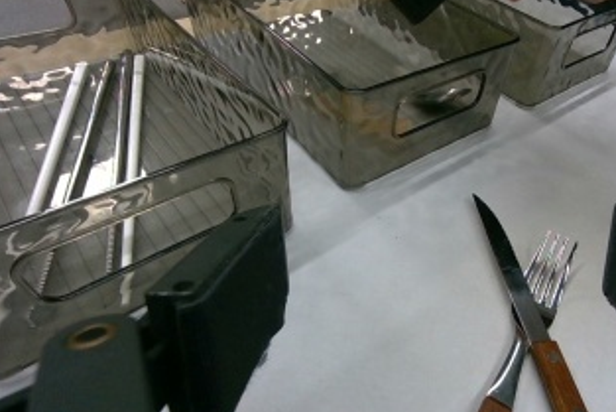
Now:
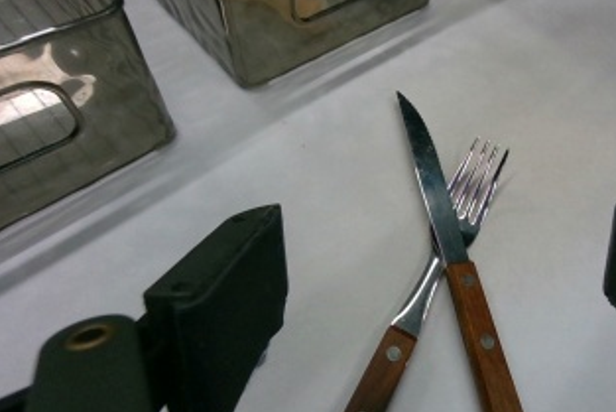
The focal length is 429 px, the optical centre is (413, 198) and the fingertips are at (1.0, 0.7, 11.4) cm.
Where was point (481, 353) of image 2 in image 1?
out of view
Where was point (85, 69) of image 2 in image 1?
[250, 171]
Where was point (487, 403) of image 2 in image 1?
out of view
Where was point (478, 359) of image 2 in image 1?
out of view
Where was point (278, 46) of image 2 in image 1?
[376, 156]
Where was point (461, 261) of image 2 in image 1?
[544, 340]
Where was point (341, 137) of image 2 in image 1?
[427, 230]
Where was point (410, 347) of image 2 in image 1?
out of view
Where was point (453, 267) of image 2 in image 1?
[538, 345]
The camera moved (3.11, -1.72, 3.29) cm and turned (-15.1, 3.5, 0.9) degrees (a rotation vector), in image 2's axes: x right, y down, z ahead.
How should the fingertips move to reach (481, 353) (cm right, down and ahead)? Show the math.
In image 1: out of view, so can't triangulate
Depth by eye ≈ 17.2 cm
Right of the camera = (x - centre x) · depth / focal length = (481 - 413) · 17.2 / 429 = 2.7 cm
Down from the camera = (y - centre y) · depth / focal length = (353 - 198) · 17.2 / 429 = 6.2 cm
From the fingertips = (right, down, depth) - fingertips = (2.7, 6.2, 17.2) - (1.0, 0.7, 11.4) = (1.7, 5.5, 5.8) cm
Is that point where the fingertips would close? no
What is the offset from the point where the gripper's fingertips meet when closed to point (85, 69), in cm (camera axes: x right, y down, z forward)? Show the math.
In image 1: (250, 171)
Lens distortion: small
Without the rotation = (250, 171) rotated by (15.1, -3.5, -0.9) degrees = (208, 53)
Shift in x = 208 - 85 = 123 px
Pixels from centre = 208 - 413 = -205 px
Depth = (focal length · move right - pixels from centre · move ahead) / shift = (429 · 3.11 - (-205) · 3.29) / 123 = (1334.19 - (-674.45)) / 123 = 2008.64 / 123 = 16.3 cm
Right of the camera = (x - centre x) · depth / focal length = (85 - 413) · 16.3 / 429 = -12.5 cm
Down from the camera = (y - centre y) · depth / focal length = (69 - 198) · 16.3 / 429 = -4.9 cm
From the fingertips = (right, down, depth) - fingertips = (-12.5, -4.9, 16.3) - (1.0, 0.7, 11.4) = (-13.5, -5.6, 4.9) cm
Is that point where the fingertips would close? no
